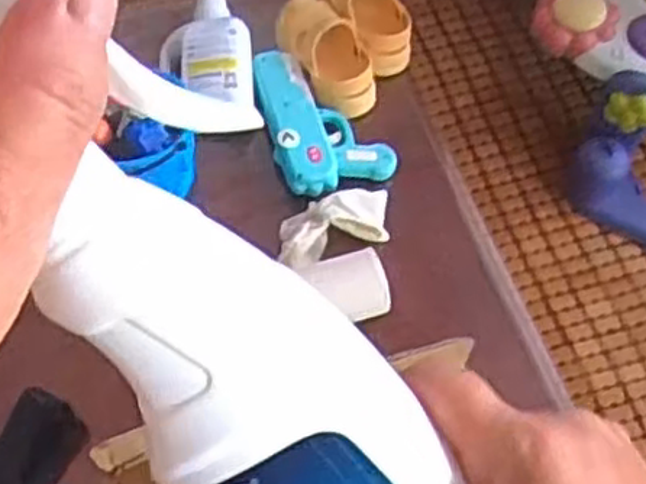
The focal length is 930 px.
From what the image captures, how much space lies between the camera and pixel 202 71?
1020mm

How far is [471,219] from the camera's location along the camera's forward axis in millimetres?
1039

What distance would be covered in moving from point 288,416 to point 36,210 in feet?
0.294

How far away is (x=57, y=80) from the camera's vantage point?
180 millimetres

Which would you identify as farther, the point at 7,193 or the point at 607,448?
the point at 607,448

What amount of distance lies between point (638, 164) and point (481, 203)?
8.26 inches

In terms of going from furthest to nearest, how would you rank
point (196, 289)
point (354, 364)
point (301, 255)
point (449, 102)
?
1. point (449, 102)
2. point (301, 255)
3. point (354, 364)
4. point (196, 289)

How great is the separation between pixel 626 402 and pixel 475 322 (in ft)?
0.601

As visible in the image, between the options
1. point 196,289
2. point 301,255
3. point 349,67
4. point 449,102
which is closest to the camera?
point 196,289

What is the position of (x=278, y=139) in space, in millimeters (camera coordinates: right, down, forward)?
(-48, -111, 1014)

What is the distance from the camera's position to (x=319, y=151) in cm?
100.4

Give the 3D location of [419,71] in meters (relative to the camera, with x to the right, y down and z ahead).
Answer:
(0.121, -0.215, 1.182)

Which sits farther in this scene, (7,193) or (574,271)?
(574,271)

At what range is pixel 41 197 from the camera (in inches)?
7.09

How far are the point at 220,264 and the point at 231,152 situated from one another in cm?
86.5

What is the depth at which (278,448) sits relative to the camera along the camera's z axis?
23.6cm

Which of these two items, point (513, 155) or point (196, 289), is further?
point (513, 155)

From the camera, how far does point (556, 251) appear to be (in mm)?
1072

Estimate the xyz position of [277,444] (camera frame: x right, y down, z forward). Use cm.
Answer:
(-1.2, 5.1, 23.6)

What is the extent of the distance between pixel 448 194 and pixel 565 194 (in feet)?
0.538

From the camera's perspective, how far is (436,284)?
996 millimetres

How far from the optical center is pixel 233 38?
3.446ft

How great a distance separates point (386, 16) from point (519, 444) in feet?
2.905
